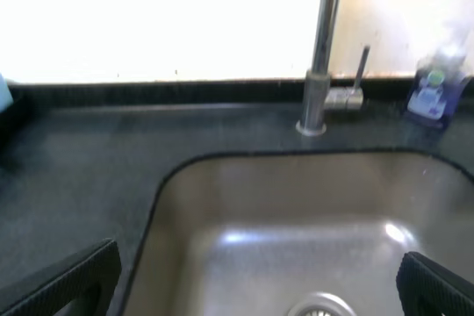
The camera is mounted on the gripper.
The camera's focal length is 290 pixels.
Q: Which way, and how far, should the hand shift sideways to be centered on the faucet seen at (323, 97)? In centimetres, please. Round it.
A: 9 centimetres to the right.
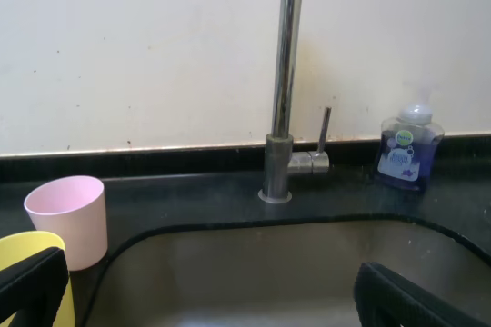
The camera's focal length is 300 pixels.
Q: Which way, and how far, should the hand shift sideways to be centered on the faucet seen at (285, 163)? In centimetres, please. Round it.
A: 10 centimetres to the right.
